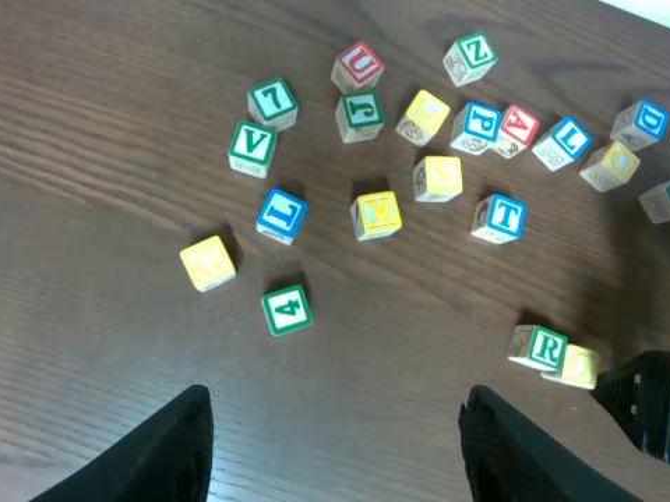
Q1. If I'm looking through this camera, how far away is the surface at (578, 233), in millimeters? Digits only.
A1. 413

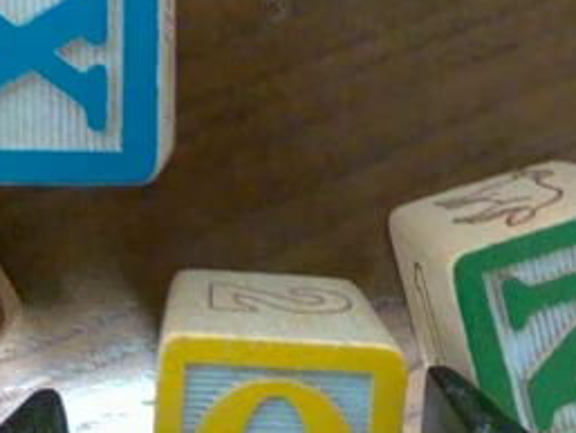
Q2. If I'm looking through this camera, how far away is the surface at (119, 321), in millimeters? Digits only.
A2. 115

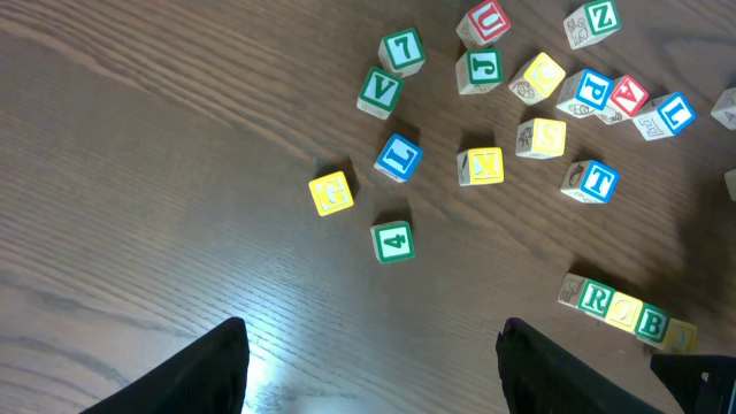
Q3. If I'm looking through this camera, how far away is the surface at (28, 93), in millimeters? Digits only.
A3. 313

